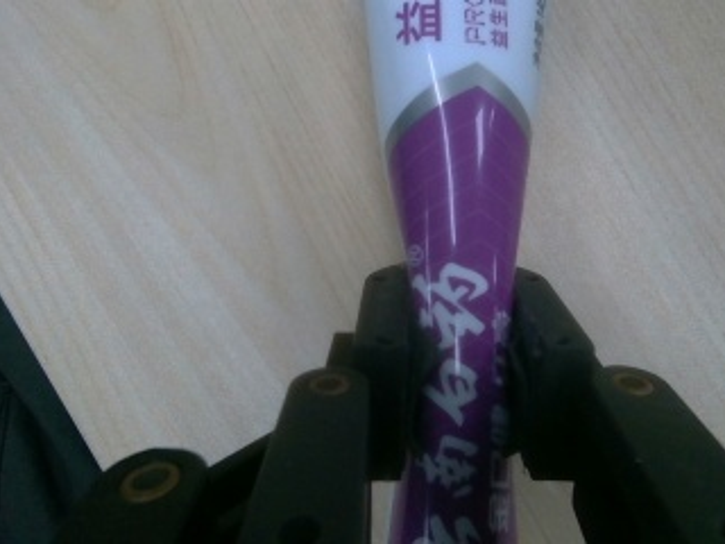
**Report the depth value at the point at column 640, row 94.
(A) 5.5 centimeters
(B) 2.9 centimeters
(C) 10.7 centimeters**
C

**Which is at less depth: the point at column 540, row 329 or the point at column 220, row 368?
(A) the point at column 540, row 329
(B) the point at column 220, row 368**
A

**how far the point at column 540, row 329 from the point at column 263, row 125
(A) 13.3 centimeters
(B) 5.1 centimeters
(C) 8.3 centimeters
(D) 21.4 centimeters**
C

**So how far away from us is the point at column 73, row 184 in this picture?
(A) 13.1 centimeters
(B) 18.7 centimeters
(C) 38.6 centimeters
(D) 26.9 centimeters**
A

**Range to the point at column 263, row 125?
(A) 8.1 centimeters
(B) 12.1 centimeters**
B

